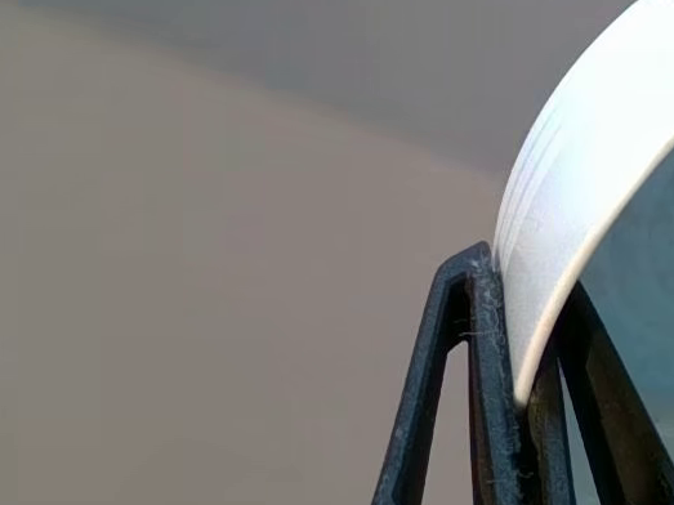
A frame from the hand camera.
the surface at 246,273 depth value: 25.6 centimetres
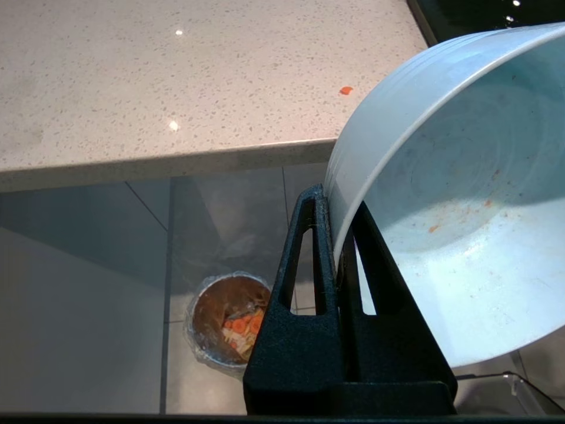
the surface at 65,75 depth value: 40.6 centimetres
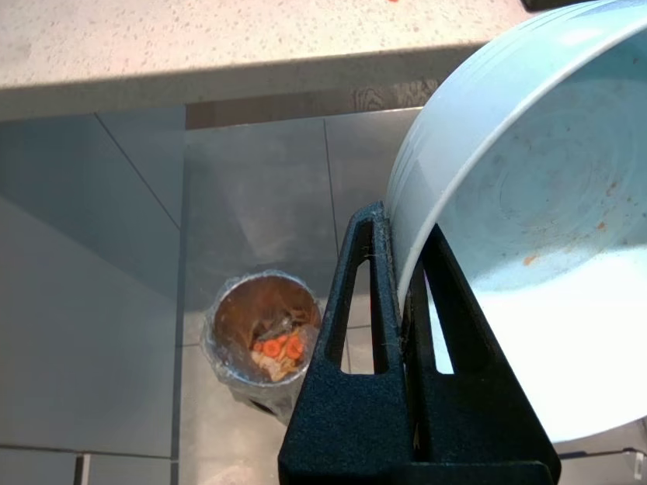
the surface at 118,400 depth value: 77.2 centimetres
